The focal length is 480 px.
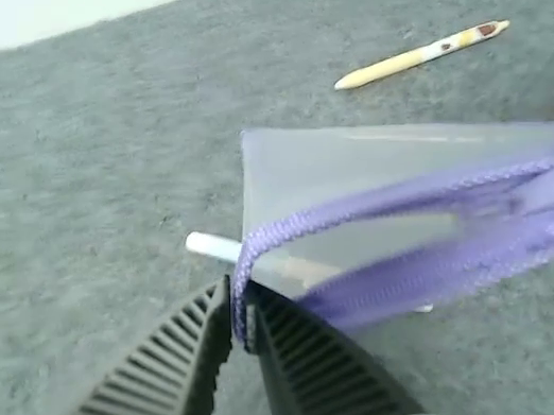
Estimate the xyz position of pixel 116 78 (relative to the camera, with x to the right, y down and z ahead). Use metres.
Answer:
(-0.127, -0.102, 0.378)

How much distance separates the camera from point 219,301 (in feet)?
0.386

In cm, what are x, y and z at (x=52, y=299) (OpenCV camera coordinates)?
(-13.0, 5.4, 27.7)

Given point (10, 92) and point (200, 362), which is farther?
point (10, 92)

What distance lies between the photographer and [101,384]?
8.8 cm

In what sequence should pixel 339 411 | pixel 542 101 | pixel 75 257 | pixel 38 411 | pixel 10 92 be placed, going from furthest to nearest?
pixel 10 92, pixel 542 101, pixel 75 257, pixel 38 411, pixel 339 411

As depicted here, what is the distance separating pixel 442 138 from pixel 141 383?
0.267 metres

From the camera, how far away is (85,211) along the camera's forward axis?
0.310 metres

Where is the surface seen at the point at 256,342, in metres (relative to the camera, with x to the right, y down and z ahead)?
(-0.005, 0.033, 0.116)

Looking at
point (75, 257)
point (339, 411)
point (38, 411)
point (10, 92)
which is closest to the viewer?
point (339, 411)

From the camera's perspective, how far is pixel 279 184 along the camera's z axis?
290 mm

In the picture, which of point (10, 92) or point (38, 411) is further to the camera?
point (10, 92)

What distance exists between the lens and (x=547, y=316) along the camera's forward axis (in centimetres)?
25.1

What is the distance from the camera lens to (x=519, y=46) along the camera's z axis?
36.0cm

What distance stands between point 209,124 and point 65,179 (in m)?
0.105

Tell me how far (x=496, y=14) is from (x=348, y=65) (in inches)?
5.00

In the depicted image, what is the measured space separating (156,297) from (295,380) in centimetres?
19.6

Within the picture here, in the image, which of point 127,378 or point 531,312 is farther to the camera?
point 531,312

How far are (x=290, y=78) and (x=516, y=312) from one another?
21.9cm

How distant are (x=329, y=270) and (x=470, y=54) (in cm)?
21.3

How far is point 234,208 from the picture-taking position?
0.301 meters

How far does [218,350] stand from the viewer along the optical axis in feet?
0.368

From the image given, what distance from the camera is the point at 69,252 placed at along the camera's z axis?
0.294 m
